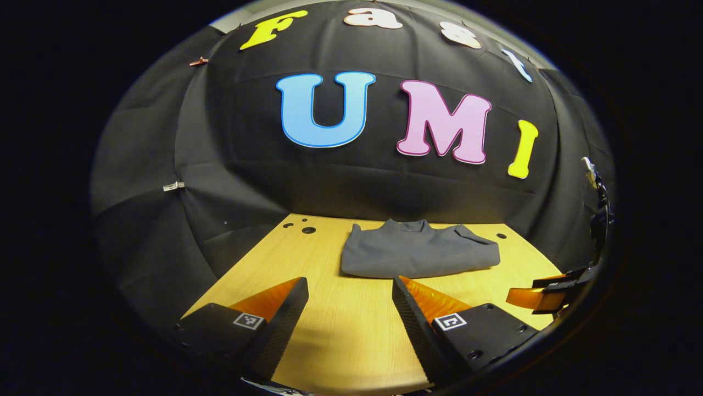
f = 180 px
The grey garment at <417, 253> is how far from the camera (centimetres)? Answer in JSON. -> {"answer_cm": 45.7}
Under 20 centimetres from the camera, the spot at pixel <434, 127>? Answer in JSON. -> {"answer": false}
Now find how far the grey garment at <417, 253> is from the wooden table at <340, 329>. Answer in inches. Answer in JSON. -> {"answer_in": 12.3}
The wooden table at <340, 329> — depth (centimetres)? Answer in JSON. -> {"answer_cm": 24.7}
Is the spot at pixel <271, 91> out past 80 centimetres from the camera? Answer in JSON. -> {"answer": false}
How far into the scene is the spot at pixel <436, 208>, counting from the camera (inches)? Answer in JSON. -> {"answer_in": 25.6}
